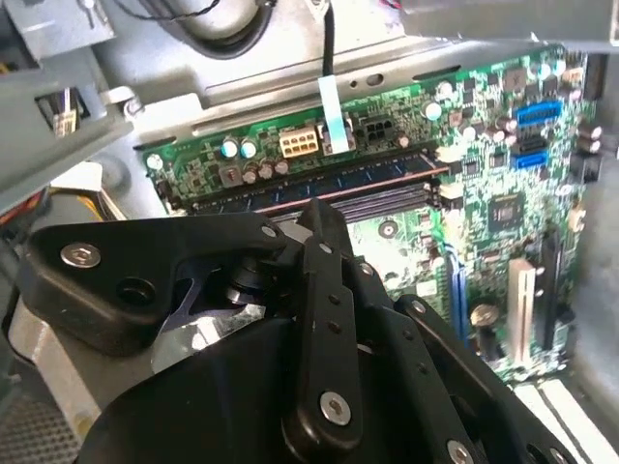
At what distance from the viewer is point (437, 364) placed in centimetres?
10.2

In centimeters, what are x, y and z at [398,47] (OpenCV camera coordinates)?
(4.7, -9.6, 19.9)

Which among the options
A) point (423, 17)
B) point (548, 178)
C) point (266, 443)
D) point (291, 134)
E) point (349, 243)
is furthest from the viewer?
point (548, 178)

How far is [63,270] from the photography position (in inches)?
2.56

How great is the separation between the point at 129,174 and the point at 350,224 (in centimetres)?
13.3

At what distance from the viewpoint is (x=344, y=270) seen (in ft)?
0.40

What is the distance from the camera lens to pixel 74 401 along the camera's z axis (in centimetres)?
6.2

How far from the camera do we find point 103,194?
0.22 metres

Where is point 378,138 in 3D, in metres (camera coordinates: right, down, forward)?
(0.036, -0.048, 0.198)

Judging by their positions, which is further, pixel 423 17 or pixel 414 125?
pixel 414 125

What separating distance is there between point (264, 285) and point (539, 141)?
0.18m

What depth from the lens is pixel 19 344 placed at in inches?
2.76

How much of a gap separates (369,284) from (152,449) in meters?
0.07

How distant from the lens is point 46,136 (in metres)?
0.14

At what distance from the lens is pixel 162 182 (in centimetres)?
21.1

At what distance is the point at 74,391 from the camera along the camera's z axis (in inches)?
2.42

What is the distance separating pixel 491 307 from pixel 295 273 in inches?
8.09

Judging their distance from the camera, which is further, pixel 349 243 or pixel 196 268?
pixel 349 243

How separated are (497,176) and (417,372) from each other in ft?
0.58

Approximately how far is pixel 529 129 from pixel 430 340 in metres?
0.16

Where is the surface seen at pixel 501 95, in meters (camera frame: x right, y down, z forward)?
(0.101, -0.072, 0.199)

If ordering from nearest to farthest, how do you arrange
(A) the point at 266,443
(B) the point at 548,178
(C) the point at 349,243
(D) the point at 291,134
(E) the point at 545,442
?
(A) the point at 266,443
(E) the point at 545,442
(C) the point at 349,243
(D) the point at 291,134
(B) the point at 548,178

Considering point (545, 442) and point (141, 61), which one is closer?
point (545, 442)
